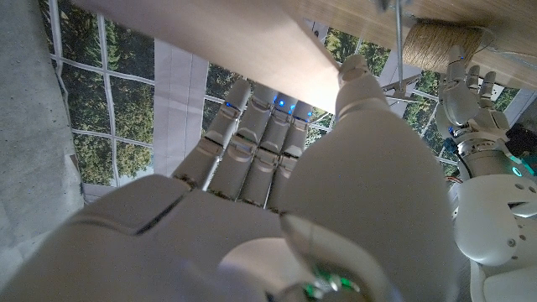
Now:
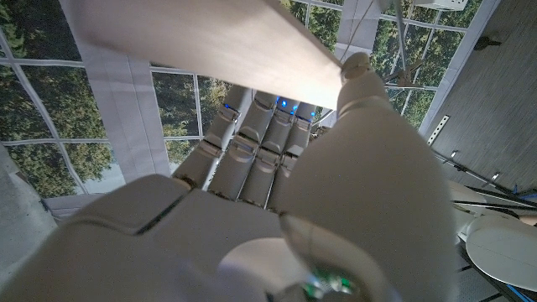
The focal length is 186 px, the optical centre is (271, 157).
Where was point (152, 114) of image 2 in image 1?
[194, 132]
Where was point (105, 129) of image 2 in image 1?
[153, 136]
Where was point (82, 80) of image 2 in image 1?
[149, 95]
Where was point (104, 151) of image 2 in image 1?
[146, 154]
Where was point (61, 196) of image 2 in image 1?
[97, 184]
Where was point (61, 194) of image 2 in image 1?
[98, 182]
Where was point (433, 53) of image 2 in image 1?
hidden
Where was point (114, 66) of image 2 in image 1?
[177, 89]
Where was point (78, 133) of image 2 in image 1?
[131, 135]
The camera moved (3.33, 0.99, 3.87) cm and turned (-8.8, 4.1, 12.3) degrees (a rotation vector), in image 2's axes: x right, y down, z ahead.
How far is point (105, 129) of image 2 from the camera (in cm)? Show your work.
In image 1: (153, 136)
Lens distortion: small
Without the rotation = (153, 136) rotated by (8.8, -4.1, -12.3) degrees = (126, 134)
Shift in x = 126 − 105 = 21 px
Pixels from centre = 126 − 271 = -145 px
Depth = (focal length × move right − pixels from centre × move ahead) ÷ shift = (186 × 3.33 − (-145) × 3.87) ÷ 21 = (619.38 − (-561.15)) ÷ 21 = 1180.53 ÷ 21 = 56.2 cm
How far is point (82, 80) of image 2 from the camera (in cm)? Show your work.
In image 1: (149, 95)
Lens distortion: small, but non-square pixels can throw off triangulation
Depth ≈ 49.8 cm
